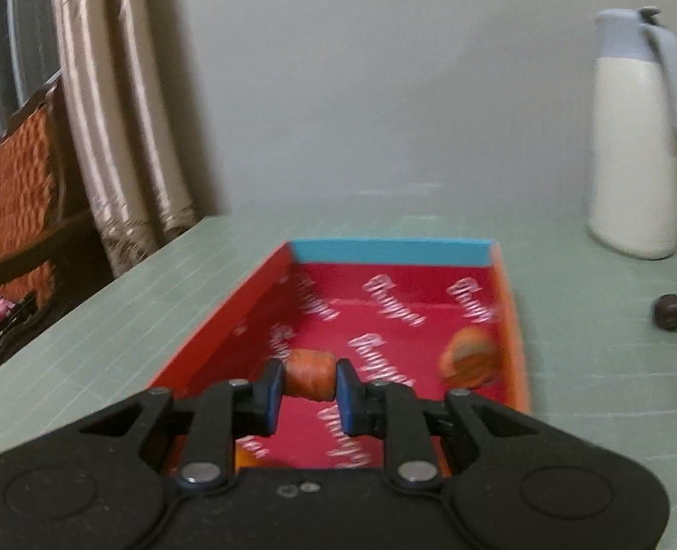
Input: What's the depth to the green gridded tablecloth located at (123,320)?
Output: around 32.9 cm
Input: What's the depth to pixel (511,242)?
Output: around 37.3 cm
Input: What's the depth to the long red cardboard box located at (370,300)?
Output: around 29.8 cm
